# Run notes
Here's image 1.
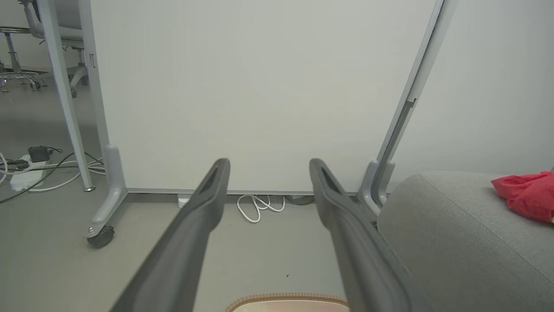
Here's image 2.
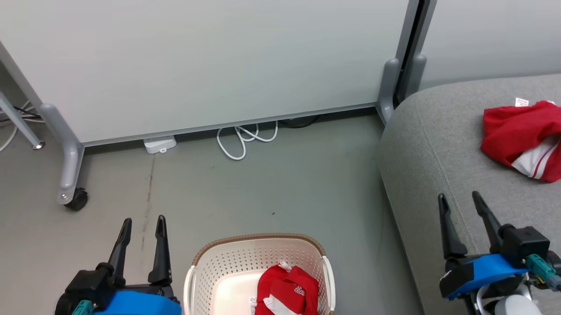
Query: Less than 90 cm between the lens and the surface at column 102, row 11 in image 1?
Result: Yes
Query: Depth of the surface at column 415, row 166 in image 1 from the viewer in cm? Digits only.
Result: 90.1
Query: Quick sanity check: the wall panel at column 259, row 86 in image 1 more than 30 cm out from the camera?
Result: Yes
